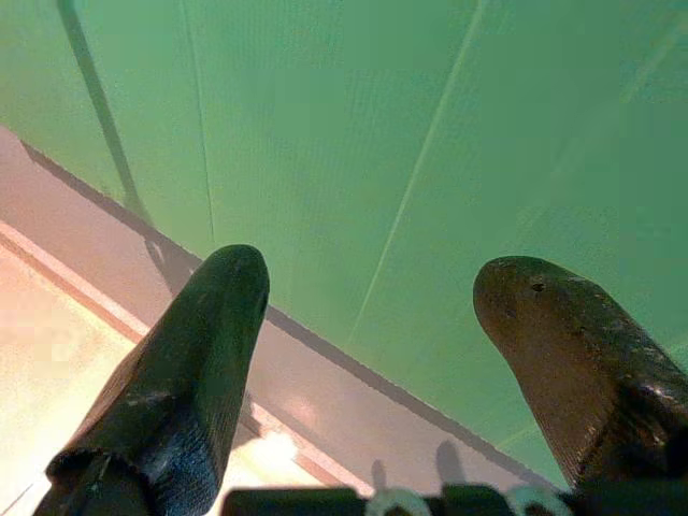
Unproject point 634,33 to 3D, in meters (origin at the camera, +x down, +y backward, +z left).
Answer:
(-0.051, -0.100, -0.069)

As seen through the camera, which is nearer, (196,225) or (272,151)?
(272,151)

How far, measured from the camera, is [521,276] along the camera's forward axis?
86 mm

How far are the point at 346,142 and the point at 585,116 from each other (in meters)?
0.08

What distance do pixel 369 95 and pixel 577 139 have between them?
0.07 meters

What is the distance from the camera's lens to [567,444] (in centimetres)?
7.0

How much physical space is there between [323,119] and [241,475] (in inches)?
26.11

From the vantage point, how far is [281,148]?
191 millimetres

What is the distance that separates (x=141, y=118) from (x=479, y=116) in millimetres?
191

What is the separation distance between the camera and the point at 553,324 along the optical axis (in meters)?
0.07

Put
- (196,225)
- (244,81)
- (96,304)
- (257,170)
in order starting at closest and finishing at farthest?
(244,81)
(257,170)
(196,225)
(96,304)

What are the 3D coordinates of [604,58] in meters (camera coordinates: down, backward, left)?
(-0.048, -0.107, -0.065)

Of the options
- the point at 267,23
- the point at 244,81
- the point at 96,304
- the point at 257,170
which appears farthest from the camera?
the point at 96,304

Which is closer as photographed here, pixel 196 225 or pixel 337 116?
pixel 337 116

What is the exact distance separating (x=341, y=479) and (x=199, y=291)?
57.4 centimetres

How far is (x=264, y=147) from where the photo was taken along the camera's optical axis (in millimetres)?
197

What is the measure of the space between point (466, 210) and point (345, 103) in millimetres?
59

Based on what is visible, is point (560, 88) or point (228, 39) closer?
point (560, 88)

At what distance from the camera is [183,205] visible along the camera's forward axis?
0.28 meters

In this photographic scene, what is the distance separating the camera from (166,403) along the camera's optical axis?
5.7cm

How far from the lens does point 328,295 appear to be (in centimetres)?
24.4

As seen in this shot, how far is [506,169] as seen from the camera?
13.9 cm

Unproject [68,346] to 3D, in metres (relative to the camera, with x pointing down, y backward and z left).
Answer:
(0.168, -0.747, 0.479)
